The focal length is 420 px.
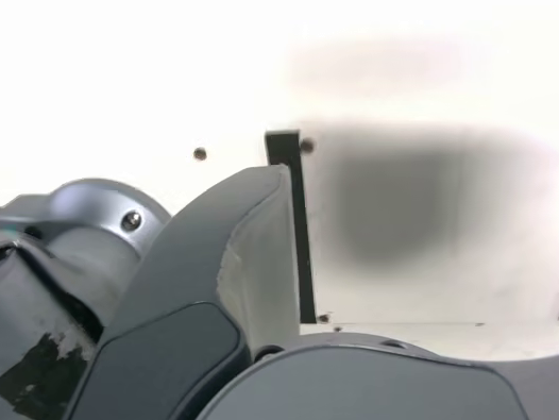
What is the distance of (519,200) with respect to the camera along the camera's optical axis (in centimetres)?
24.3

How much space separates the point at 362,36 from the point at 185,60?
0.09 meters

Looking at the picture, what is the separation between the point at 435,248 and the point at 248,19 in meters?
0.18

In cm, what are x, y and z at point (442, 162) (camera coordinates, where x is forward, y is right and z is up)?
(23.6, 9.4, 2.7)

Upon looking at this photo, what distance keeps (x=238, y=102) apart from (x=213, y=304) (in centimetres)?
17.5

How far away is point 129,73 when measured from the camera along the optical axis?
22.9 centimetres

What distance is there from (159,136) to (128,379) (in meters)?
0.20

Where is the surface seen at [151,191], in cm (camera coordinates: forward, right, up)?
(26.6, -8.2, 1.2)

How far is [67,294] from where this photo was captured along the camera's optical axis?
0.657ft

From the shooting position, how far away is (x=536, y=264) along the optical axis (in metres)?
0.26

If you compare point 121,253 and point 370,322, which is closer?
point 121,253

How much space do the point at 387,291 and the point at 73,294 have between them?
19.5cm

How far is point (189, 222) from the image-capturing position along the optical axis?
94 mm

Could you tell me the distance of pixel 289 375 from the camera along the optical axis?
5.8 cm

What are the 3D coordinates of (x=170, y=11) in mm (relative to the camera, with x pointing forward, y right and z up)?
(210, -55, 101)

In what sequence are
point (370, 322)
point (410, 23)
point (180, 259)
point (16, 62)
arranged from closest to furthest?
point (180, 259) → point (410, 23) → point (16, 62) → point (370, 322)

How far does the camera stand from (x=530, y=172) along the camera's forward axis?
23.4 cm

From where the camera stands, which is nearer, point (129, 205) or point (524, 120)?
point (524, 120)

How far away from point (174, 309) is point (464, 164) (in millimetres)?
209

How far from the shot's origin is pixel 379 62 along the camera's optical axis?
213 millimetres

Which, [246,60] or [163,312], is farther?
[246,60]

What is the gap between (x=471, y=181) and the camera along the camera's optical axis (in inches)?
9.47

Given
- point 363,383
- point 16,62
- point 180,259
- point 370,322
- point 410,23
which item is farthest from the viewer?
point 370,322
